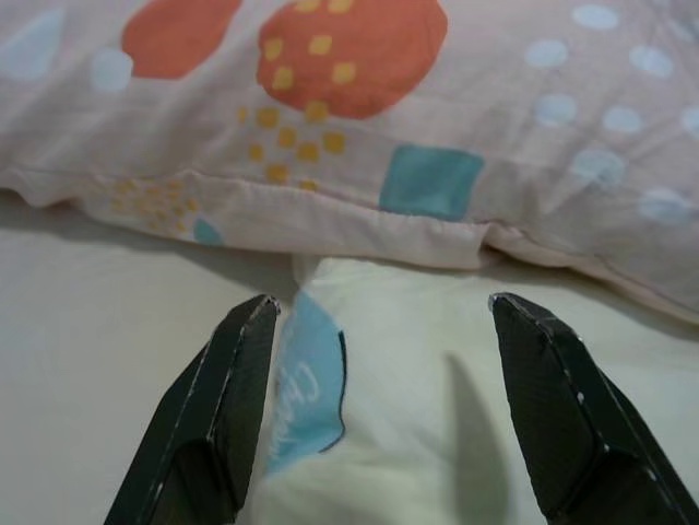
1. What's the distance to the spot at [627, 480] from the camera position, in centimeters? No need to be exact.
7 cm
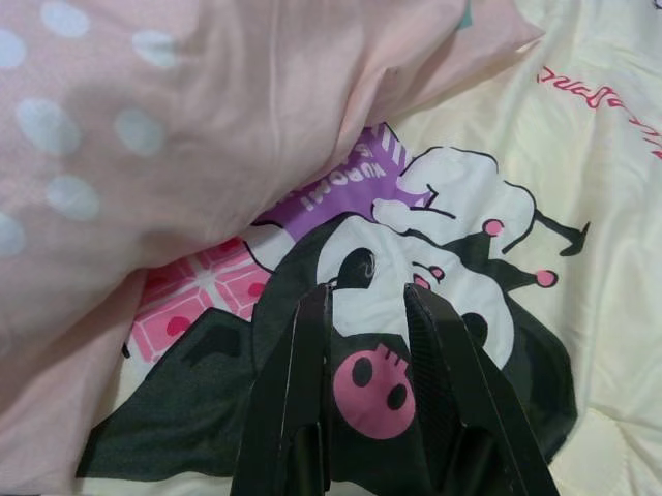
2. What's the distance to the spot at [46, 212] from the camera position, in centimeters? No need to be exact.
12 cm
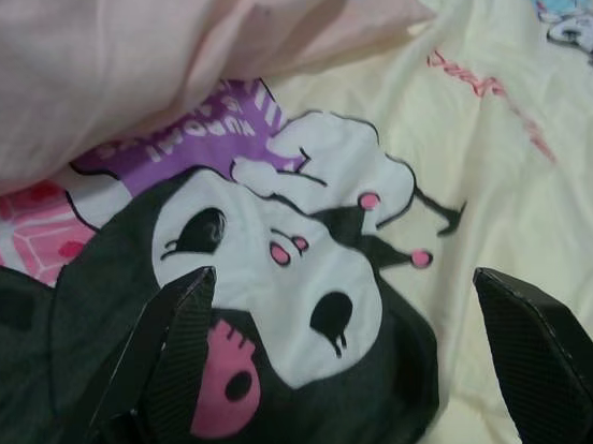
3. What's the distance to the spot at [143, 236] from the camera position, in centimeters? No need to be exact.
16 cm
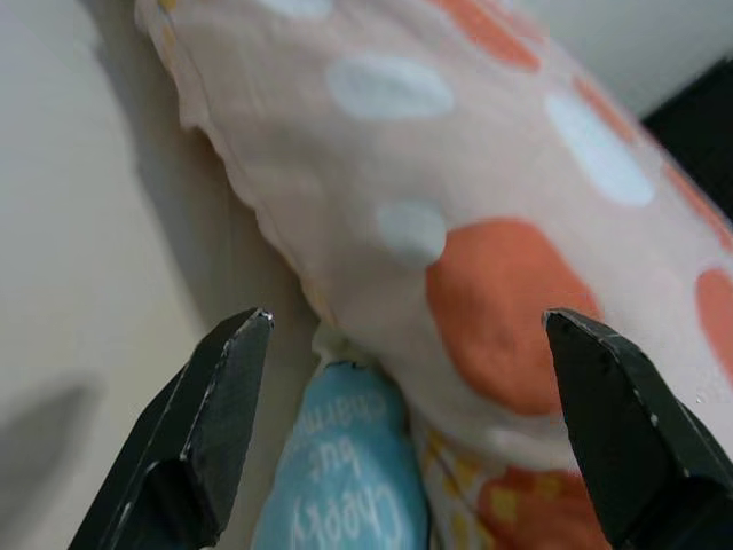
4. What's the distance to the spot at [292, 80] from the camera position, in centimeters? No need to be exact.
18 cm
